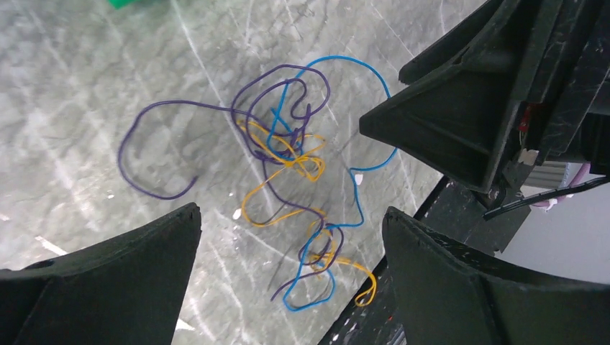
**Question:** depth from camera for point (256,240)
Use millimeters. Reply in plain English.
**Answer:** The distance between the lens and point (256,240) is 237 mm.

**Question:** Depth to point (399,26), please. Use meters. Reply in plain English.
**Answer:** The distance from the camera to point (399,26) is 0.266 m.

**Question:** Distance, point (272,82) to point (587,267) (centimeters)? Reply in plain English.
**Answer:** Point (272,82) and point (587,267) sit about 50.6 cm from each other.

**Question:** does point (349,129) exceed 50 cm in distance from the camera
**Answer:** no

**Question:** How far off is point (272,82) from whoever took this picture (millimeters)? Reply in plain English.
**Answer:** In this image, the depth of point (272,82) is roughly 228 mm.

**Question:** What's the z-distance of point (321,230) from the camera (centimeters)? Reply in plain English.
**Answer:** The camera sees point (321,230) at a depth of 25.9 cm.

